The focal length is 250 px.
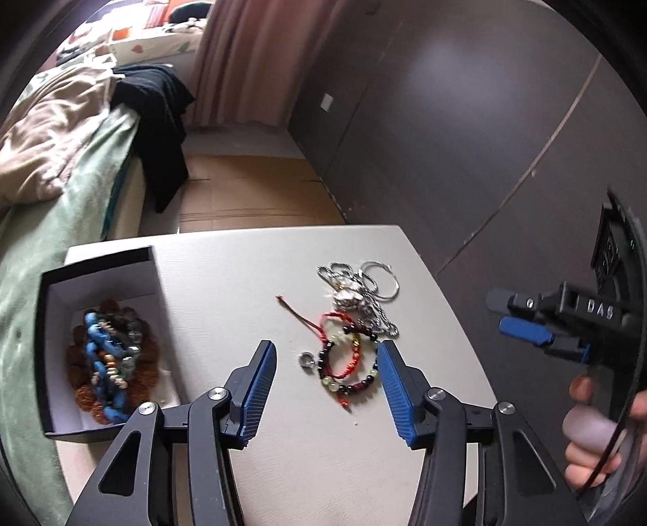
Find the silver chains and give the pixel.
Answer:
(356, 289)

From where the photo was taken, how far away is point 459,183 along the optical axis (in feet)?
1.881

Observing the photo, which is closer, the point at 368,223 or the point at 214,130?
the point at 368,223

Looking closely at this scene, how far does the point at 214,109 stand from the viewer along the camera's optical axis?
3.546 feet

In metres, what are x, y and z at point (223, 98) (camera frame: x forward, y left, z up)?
(1.042, 0.582, 1.036)

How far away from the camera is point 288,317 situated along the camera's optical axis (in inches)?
8.49

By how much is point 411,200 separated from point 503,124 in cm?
39.4

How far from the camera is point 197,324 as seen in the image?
181 mm

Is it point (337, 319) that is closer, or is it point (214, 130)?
point (337, 319)

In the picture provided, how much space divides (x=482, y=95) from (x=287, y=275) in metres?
0.702

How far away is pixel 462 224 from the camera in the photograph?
1.941ft

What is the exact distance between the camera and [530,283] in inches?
17.29

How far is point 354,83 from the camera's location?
843 mm

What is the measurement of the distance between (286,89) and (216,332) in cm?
153.7

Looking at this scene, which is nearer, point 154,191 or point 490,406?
point 490,406

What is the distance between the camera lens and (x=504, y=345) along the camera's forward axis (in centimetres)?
51.2

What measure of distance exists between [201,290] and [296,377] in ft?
0.359

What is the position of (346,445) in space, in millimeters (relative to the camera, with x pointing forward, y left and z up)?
(165, -16, -129)
